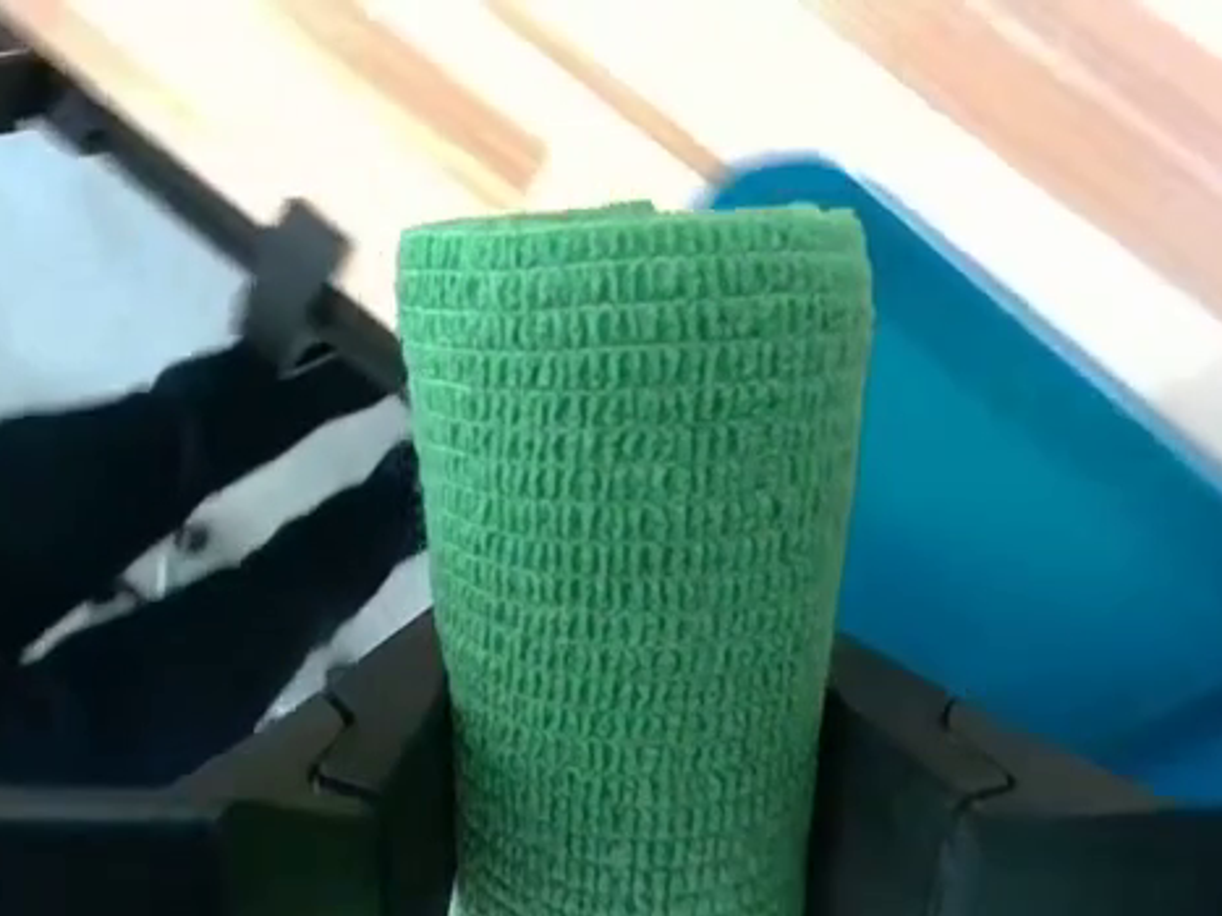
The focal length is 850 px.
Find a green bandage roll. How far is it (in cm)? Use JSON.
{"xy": [634, 498], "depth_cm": 6.6}
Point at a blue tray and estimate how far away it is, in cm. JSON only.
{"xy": [998, 472], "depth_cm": 22.0}
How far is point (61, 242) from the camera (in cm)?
147.0
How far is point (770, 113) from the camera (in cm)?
20.7
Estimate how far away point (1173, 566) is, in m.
0.21
